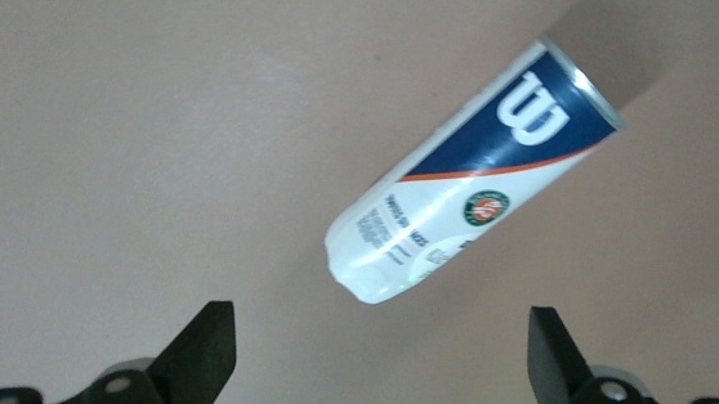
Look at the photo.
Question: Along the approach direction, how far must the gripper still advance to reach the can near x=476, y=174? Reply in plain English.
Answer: 13.5 centimeters in the pointing direction.

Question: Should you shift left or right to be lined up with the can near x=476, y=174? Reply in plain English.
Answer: Right, as far as I can tell.

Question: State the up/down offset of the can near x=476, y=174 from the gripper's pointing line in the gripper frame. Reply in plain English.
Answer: 3.4 centimeters up in the tool frame.

